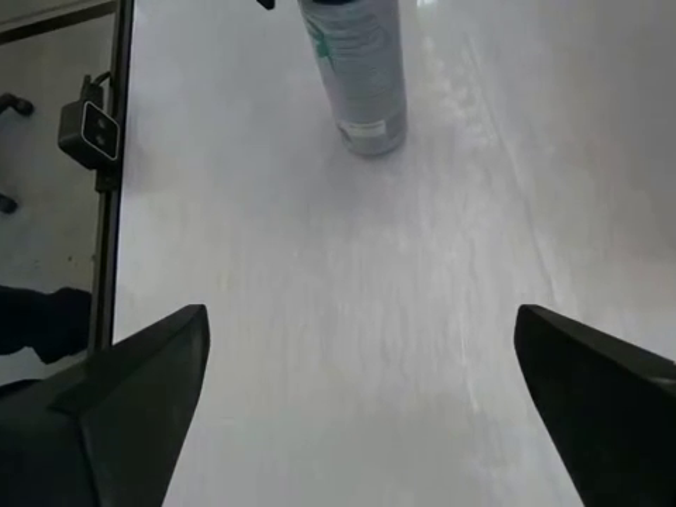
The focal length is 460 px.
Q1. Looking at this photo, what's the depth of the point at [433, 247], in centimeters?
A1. The z-distance from the camera to the point at [433, 247] is 35.1 centimeters.

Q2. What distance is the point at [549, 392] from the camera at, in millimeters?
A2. In camera coordinates, the point at [549, 392] has a depth of 96 millimeters.

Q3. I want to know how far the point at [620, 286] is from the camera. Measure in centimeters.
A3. The depth of the point at [620, 286] is 31.7 centimeters.

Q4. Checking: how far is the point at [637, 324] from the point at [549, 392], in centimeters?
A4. The estimated distance from the point at [549, 392] to the point at [637, 324] is 26.2 centimeters.

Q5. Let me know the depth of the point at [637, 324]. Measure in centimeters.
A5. In this image, the depth of the point at [637, 324] is roughly 30.7 centimeters.

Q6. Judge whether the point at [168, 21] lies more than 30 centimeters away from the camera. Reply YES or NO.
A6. YES

